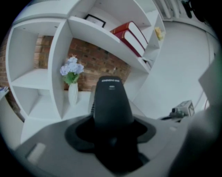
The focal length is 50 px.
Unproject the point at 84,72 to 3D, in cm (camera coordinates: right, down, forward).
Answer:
(-25.2, -15.5, 45.3)

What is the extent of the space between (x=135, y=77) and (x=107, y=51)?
1.436ft

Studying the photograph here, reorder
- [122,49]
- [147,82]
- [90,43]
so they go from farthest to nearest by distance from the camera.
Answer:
[147,82] > [90,43] > [122,49]

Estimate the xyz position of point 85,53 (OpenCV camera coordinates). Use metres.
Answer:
(-0.217, -0.301, 0.363)

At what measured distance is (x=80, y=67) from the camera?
0.846 feet

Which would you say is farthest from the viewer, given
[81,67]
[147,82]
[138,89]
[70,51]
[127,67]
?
[127,67]

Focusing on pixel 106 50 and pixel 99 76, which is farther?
pixel 99 76

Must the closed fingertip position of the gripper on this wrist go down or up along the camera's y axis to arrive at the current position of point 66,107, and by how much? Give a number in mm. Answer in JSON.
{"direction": "down", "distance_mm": 95}

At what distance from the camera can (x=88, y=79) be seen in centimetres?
50.7

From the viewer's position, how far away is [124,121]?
0.075 m

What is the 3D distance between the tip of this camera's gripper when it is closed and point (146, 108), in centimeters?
58.1

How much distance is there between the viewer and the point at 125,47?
207 mm

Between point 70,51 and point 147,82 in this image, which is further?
point 147,82

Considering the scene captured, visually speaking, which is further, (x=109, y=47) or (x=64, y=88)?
(x=64, y=88)

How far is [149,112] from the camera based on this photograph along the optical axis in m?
0.507

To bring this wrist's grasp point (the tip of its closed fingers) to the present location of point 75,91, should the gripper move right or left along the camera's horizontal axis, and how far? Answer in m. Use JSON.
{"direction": "left", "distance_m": 0.261}

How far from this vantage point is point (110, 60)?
0.505 metres

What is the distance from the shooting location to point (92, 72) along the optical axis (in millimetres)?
486

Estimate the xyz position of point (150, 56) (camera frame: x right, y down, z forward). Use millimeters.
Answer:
(431, -358, 437)

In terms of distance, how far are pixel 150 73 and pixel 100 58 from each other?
53.0 cm

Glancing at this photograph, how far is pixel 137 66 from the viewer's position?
45.2cm

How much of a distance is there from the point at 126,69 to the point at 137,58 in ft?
1.354

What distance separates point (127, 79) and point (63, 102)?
0.761 meters

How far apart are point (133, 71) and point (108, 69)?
1.077 ft

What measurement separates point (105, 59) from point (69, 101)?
0.487m

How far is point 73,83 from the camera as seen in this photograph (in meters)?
0.298

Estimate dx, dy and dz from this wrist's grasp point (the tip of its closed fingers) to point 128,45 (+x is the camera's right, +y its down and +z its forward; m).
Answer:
(0.072, -0.255, 0.085)
